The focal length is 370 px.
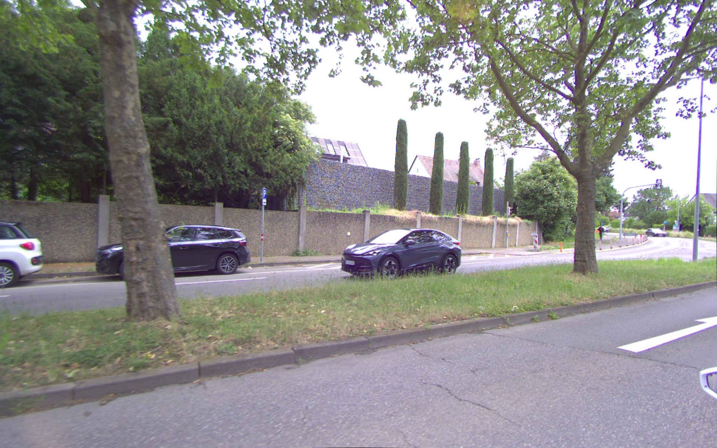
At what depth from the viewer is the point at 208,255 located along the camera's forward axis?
11.9 meters

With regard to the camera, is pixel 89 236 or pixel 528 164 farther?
pixel 528 164

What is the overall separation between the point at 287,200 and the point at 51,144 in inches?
368

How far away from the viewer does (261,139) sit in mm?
16241

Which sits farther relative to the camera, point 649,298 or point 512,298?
point 649,298

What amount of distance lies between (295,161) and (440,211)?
584 inches

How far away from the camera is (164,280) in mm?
4656

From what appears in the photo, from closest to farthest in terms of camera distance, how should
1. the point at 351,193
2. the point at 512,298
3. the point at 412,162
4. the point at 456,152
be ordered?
the point at 512,298 → the point at 351,193 → the point at 456,152 → the point at 412,162

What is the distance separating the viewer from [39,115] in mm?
12546

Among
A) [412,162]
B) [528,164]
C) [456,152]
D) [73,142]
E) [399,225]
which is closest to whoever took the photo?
[73,142]

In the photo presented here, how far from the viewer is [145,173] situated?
447cm

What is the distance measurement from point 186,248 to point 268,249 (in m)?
5.72

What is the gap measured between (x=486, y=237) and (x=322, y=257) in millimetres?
15314

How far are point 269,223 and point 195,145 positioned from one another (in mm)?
4479

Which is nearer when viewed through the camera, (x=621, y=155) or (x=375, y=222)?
(x=621, y=155)

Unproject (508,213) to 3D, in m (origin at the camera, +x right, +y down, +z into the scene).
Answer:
(12.19, -1.08, 30.52)

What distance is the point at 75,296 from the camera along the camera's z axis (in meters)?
7.54

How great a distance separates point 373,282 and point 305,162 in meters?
13.8

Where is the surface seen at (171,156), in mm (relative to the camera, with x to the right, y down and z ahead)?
(-7456, -2663, 14477)

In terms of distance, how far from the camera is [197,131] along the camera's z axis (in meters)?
14.6

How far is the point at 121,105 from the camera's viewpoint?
4200 mm

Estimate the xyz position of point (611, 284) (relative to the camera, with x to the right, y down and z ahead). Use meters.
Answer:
(5.90, 1.31, 8.67)

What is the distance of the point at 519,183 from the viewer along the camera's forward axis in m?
33.8
